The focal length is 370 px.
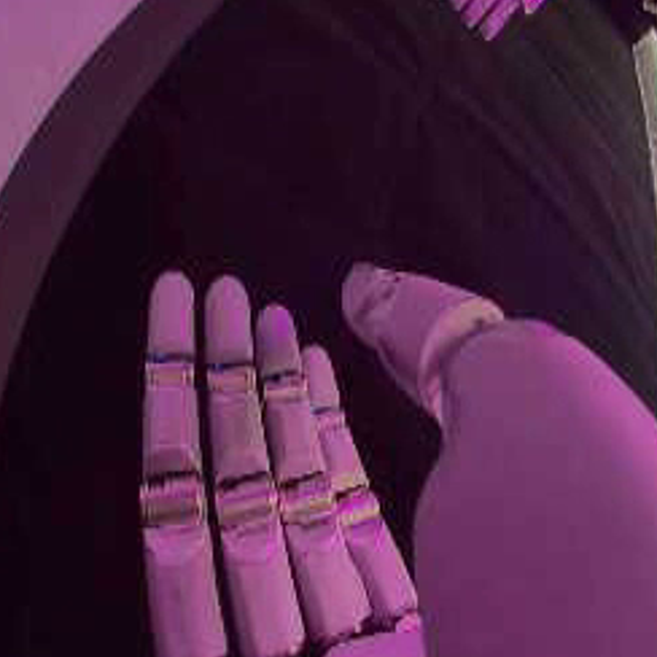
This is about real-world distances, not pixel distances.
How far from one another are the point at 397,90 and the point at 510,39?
64.9 centimetres

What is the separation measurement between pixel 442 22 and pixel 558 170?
22.24 inches

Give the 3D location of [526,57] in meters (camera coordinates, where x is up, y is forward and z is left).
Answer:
(0.872, 1.141, -0.679)

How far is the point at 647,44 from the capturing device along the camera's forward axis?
161.5 cm

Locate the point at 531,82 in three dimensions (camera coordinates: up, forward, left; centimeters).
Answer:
(77.2, 111.9, -68.5)

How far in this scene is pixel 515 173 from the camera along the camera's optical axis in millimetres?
994

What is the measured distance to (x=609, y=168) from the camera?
1.226m

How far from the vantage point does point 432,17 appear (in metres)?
1.000

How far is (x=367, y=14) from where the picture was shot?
0.911 meters

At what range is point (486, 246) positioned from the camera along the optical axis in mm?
903

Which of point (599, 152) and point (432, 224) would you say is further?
point (599, 152)

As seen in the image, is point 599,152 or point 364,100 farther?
point 599,152

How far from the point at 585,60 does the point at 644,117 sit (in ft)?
2.190

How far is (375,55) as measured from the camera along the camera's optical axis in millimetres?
893

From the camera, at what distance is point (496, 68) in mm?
1061

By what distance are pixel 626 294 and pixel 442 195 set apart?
2.946 ft

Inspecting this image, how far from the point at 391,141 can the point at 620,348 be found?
3.304 ft

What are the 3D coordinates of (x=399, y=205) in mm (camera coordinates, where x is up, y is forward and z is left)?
(231, 832, -157)

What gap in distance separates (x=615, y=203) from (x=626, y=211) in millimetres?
99

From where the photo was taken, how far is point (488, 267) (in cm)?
89.6
